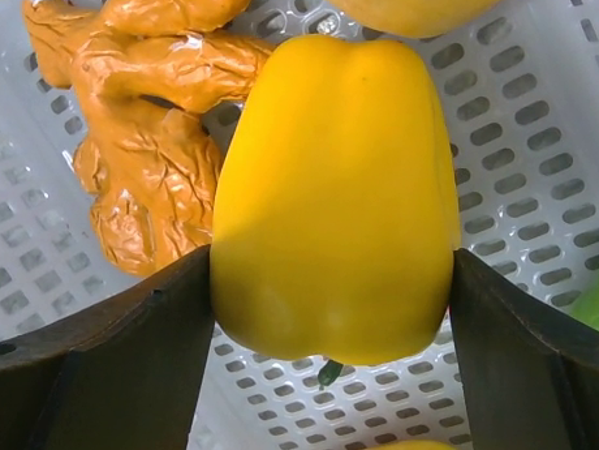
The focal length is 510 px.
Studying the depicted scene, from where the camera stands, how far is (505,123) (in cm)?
15.9

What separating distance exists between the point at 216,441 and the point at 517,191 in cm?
17.5

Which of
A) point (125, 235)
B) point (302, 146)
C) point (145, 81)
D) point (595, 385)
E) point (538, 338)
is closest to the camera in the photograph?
point (595, 385)

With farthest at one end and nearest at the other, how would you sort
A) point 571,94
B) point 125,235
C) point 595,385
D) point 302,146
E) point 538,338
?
point 125,235 > point 571,94 > point 302,146 > point 538,338 > point 595,385

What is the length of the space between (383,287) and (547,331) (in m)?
0.042

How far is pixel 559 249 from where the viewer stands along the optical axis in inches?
6.69

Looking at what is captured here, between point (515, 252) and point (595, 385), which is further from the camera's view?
point (515, 252)

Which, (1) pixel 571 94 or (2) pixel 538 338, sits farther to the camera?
(1) pixel 571 94

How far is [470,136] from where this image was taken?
16.5cm

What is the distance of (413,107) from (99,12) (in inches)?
4.53

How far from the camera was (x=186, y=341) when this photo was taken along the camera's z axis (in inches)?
4.82

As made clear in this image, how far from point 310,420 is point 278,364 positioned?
0.032 metres

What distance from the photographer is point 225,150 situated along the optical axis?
196 mm

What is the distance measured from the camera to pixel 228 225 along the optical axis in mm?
124

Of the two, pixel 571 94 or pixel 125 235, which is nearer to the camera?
pixel 571 94

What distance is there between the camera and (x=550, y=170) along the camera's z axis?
0.527 feet

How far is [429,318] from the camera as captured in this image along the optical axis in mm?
123

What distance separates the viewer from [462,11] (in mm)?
111

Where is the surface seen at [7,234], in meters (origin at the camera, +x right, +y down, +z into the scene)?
(-0.109, 0.003, 0.203)

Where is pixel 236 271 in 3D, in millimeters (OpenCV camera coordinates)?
(-15, 11, 123)

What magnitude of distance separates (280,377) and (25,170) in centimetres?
13.7

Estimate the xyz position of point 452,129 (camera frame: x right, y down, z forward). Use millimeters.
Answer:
(51, -32, 166)

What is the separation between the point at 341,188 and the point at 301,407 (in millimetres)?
148
